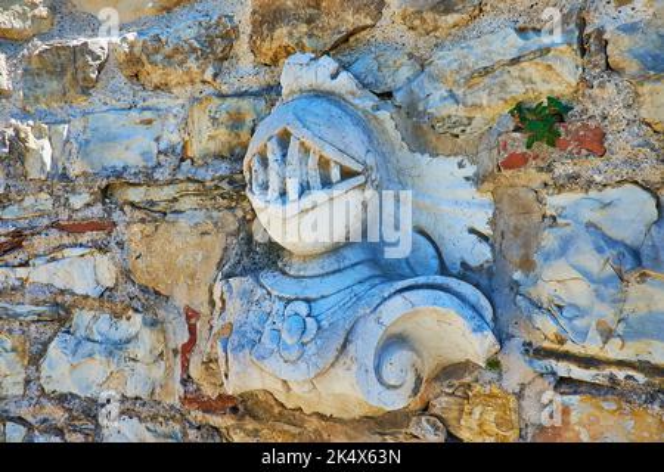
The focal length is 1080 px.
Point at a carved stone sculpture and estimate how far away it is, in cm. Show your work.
Location: (334, 279)
Edge pixels: (298, 55), (366, 412)
Apparent span = √((366 − 298)² + (412 − 55)²) = 363 px
True span ≈ 49.8 cm
Distance = focal length × true span / apparent span = 1080 × 49.8 / 363 = 148.2 cm
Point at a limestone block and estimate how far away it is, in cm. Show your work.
Location: (490, 78)
Edge pixels: (400, 105), (576, 53)
Apparent span = √((576 − 400)² + (105 − 53)²) = 184 px
True span ≈ 25.1 cm
Distance = focal length × true span / apparent span = 1080 × 25.1 / 184 = 147.3 cm
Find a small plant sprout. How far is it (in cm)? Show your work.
Location: (540, 120)
Edge pixels: (518, 126), (571, 109)
Apparent span = √((571 − 518)² + (126 − 109)²) = 56 px
True span ≈ 7.4 cm
Distance = focal length × true span / apparent span = 1080 × 7.4 / 56 = 142.7 cm
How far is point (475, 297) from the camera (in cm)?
143.8
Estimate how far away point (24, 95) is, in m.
1.812
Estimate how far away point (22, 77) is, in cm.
181.2
